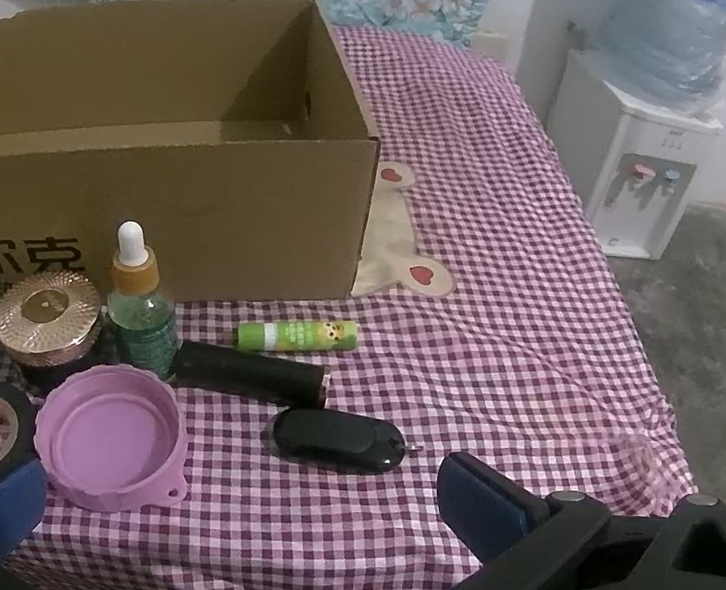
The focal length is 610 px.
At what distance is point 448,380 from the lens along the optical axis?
341 mm

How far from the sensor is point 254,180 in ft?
0.964

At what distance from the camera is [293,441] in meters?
0.288

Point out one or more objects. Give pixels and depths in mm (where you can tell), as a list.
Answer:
- black cylinder (253, 383): 304 mm
- water dispenser (650, 148)
- gold-lidded jar (46, 328): 269 mm
- open cardboard box (125, 212)
- green tube (299, 337): 330 mm
- purple lid (112, 436): 277 mm

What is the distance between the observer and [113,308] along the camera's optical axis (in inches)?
10.65

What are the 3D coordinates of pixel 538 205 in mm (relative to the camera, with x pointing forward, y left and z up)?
(476, -142, 71)

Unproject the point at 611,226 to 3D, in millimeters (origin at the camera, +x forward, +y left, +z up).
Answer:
(1188, -517, 139)

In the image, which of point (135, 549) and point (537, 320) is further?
point (537, 320)

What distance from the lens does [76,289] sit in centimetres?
29.0

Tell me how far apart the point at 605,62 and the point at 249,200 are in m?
1.007

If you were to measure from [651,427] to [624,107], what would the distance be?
82.3 cm

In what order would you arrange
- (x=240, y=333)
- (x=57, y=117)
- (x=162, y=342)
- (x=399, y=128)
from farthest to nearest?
(x=399, y=128)
(x=57, y=117)
(x=240, y=333)
(x=162, y=342)

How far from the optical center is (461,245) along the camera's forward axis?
0.424 meters

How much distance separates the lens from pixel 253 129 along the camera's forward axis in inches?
19.25

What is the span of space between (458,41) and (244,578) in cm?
109.3

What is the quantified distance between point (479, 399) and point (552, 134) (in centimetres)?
106.4

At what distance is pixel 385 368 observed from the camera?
1.108 feet

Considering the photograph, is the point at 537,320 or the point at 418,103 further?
the point at 418,103
